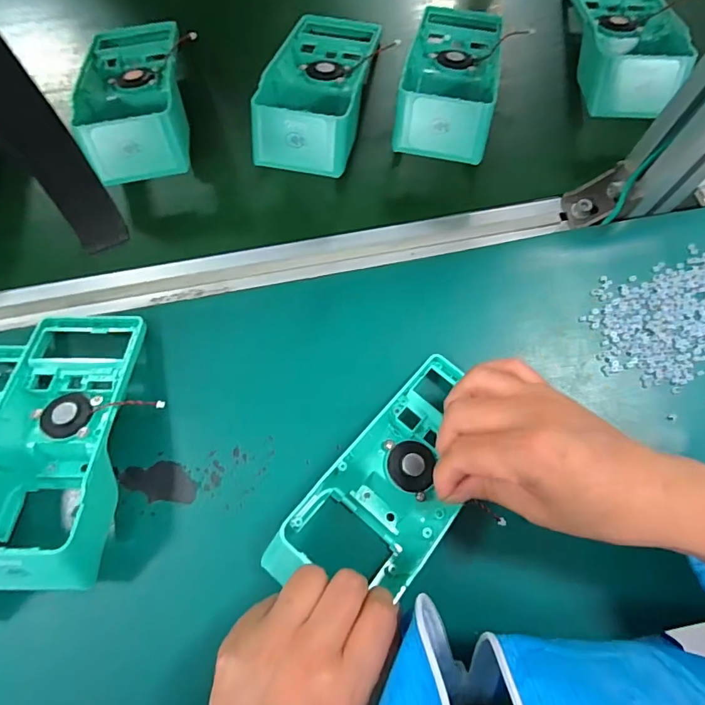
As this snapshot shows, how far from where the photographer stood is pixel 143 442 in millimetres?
347

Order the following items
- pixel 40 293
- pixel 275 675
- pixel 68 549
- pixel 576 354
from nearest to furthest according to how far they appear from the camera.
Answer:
pixel 275 675 → pixel 68 549 → pixel 576 354 → pixel 40 293

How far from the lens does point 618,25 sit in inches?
16.52

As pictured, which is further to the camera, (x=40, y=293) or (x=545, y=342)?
(x=40, y=293)

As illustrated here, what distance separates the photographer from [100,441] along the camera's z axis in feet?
1.008

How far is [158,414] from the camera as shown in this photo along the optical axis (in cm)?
34.9

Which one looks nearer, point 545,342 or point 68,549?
point 68,549

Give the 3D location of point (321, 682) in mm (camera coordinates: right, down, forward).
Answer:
(-14, 154, 211)

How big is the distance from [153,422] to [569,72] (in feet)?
1.628

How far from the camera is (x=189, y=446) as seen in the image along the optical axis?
1.132ft

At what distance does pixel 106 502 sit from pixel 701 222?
51.1cm

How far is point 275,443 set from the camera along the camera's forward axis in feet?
1.121

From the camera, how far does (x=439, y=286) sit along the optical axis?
376 mm

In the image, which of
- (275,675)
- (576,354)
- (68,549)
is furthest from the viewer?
(576,354)

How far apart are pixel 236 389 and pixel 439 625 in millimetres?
214

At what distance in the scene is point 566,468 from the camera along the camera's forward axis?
0.711 feet

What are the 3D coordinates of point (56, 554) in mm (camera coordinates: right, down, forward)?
(-173, 119, 276)

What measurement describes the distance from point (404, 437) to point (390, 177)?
0.776 feet

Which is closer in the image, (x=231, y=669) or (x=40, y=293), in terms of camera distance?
(x=231, y=669)

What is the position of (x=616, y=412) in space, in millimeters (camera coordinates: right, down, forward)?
(200, 45, 332)

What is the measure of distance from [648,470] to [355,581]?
0.163m

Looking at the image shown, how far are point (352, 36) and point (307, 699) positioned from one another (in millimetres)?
522

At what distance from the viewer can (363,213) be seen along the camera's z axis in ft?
1.325
